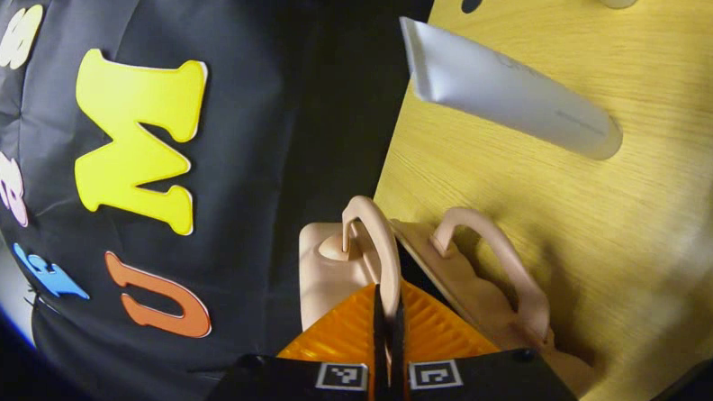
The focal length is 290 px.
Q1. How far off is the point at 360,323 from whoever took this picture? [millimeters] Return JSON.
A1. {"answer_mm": 108}

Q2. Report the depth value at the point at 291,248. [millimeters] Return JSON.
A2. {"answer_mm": 518}

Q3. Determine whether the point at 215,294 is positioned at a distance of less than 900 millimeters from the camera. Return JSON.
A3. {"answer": true}

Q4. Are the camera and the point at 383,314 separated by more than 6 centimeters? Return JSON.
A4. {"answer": true}

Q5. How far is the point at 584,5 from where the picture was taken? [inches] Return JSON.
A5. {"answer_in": 4.9}

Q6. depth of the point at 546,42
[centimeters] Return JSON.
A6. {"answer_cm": 17.5}

